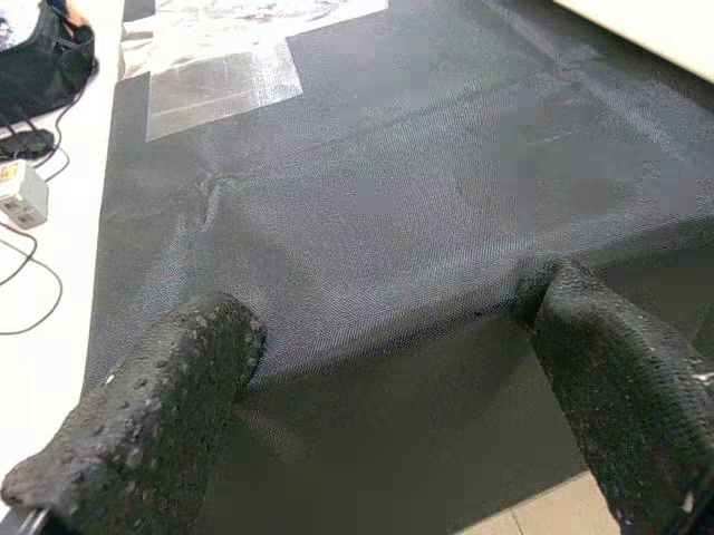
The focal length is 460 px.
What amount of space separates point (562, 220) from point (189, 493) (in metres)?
0.10

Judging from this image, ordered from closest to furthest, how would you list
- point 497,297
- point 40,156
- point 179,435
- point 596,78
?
point 179,435 < point 497,297 < point 596,78 < point 40,156

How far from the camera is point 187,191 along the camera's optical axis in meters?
0.14

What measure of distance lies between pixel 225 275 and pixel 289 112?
0.243ft

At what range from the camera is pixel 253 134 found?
0.16 meters

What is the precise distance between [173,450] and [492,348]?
73mm

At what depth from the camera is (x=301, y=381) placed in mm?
97

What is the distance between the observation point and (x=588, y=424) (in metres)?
0.08

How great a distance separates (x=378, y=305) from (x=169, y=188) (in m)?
0.09

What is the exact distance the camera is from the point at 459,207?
0.12 meters

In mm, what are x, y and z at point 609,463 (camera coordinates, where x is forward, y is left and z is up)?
(72, -40, -31)

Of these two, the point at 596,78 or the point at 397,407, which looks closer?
the point at 397,407

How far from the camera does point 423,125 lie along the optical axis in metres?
0.14

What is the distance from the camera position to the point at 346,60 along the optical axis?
181 millimetres

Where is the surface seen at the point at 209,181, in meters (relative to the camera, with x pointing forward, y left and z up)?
(0.144, 0.048, 0.027)

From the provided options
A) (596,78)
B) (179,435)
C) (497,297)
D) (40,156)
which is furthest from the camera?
(40,156)

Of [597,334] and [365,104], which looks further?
[365,104]

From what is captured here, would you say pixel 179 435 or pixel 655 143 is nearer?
pixel 179 435

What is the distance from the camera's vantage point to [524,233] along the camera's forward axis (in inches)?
4.26

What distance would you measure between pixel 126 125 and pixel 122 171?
0.090 feet

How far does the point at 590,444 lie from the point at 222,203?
0.366 feet

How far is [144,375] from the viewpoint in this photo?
6.4cm

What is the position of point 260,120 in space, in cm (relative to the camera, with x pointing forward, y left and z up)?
(16.2, 3.6, 5.2)
